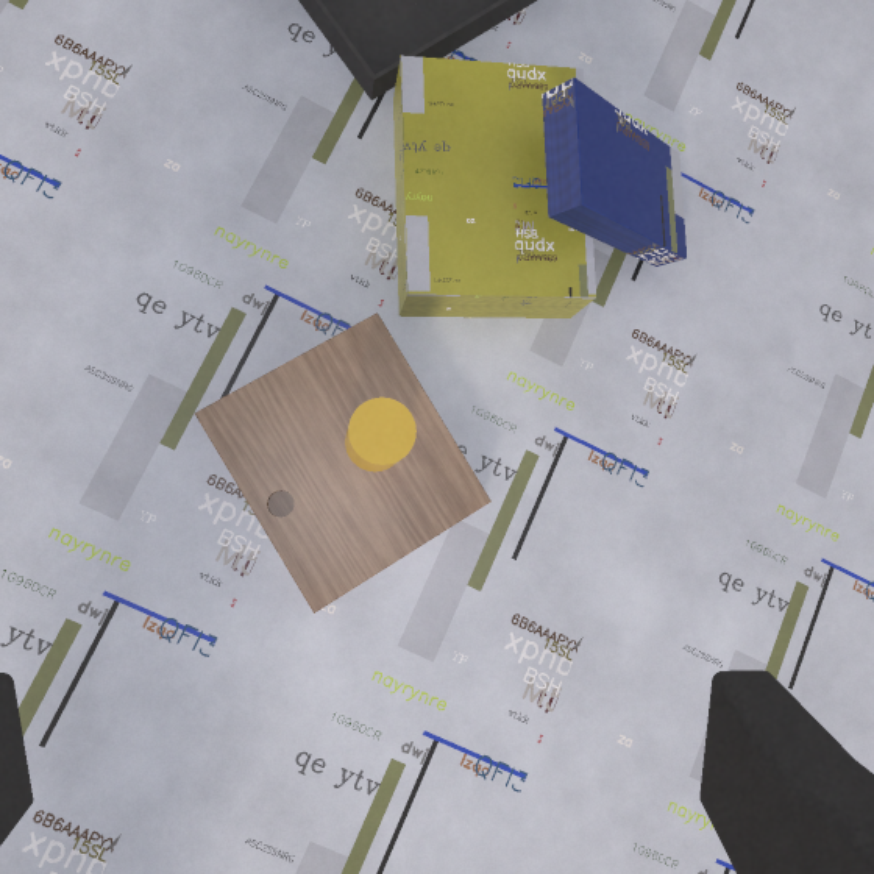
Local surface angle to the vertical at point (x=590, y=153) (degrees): 54
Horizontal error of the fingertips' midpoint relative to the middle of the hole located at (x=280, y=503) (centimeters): 5
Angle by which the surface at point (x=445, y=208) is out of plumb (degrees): 90
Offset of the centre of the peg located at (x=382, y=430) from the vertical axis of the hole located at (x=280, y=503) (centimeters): 5
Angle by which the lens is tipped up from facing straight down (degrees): 11
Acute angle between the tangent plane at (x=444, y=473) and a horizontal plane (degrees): 0
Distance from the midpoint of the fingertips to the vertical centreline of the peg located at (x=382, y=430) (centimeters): 7
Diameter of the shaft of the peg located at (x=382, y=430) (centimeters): 3
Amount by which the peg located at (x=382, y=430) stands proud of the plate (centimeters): 4
